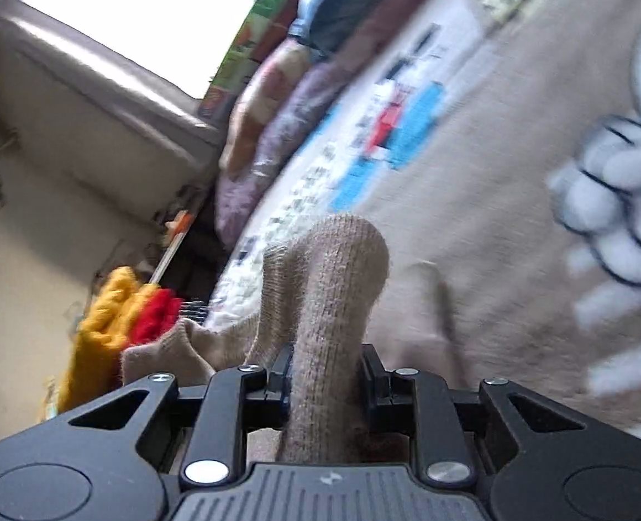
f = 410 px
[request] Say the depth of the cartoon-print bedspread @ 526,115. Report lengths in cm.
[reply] The cartoon-print bedspread @ 526,115 sits about 18.8 centimeters away.
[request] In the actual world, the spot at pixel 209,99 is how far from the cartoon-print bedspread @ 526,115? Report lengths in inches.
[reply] Close to 61.4 inches.
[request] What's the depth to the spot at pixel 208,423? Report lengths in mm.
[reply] About 72 millimeters from the camera.
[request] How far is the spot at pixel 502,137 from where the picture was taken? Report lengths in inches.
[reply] 7.9 inches from the camera.
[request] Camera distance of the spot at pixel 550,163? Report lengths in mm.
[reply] Close to 156 millimeters.
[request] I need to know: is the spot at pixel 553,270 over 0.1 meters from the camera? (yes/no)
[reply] yes
